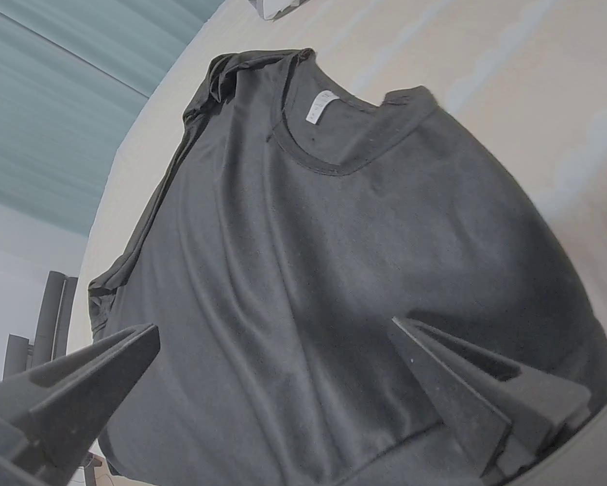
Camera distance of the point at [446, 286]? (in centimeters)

About 10.6 cm.

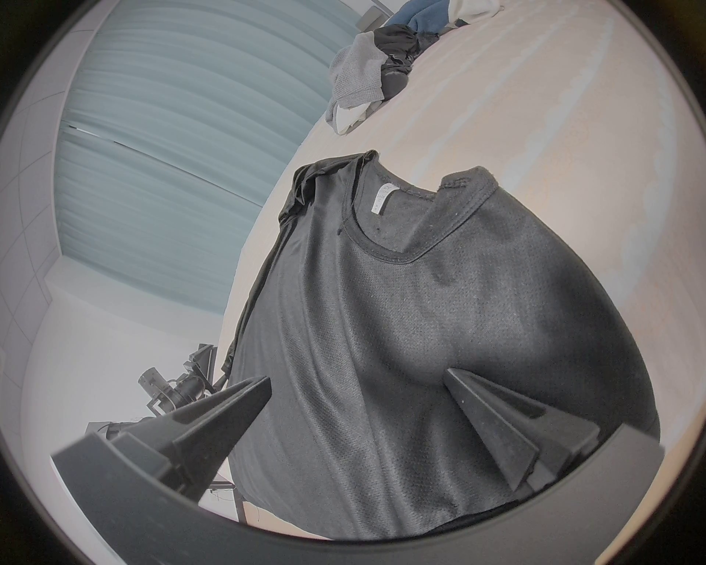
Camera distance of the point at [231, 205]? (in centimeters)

About 137.5 cm.

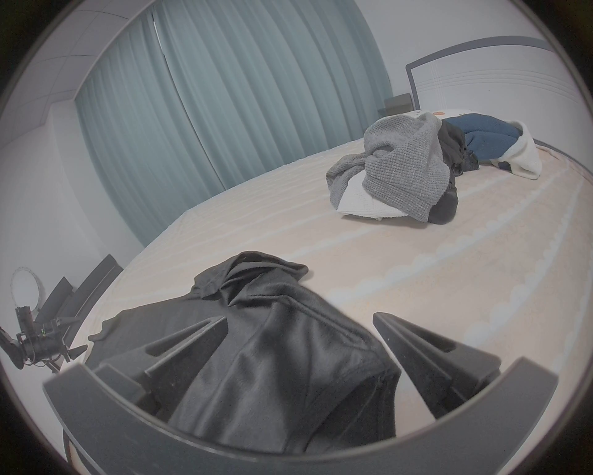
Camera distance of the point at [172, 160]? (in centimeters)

About 119.4 cm.

